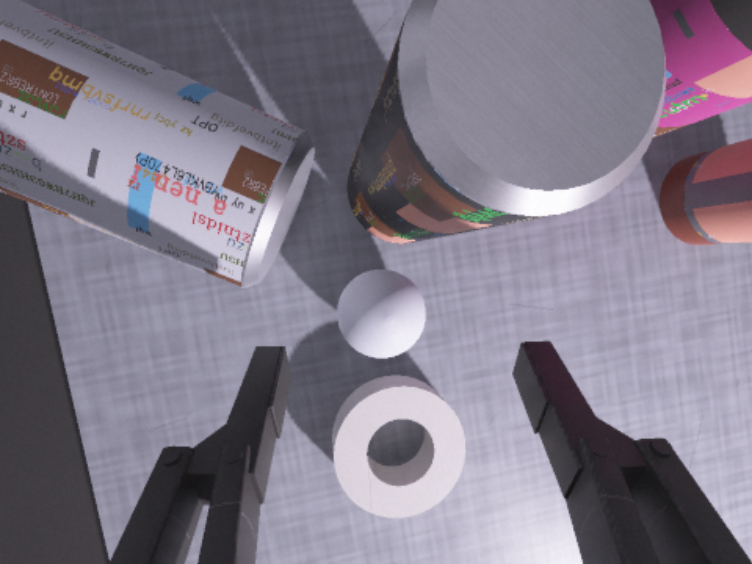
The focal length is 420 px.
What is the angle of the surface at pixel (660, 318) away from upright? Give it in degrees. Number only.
90
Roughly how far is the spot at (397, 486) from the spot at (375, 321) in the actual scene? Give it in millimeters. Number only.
84
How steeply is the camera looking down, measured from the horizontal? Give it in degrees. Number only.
81
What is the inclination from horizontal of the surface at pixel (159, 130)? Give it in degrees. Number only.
12
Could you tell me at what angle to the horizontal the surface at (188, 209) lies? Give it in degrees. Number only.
22
